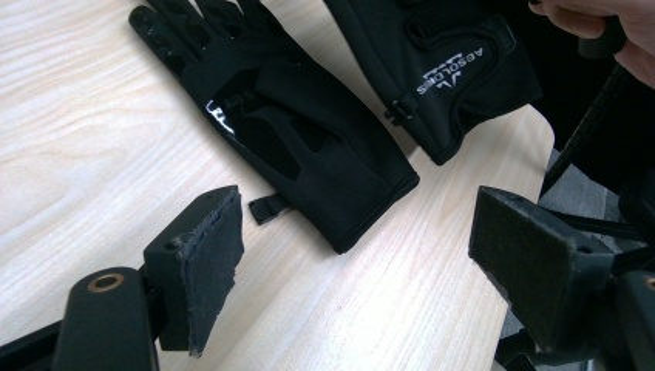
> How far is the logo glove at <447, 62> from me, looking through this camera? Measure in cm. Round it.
19 centimetres
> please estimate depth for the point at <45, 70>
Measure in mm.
174 millimetres
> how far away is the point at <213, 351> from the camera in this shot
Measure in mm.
147 millimetres
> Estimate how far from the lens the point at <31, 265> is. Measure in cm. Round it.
14 centimetres
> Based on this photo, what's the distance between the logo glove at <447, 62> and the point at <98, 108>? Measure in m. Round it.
0.19 metres
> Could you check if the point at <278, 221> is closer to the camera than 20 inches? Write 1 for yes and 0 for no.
1
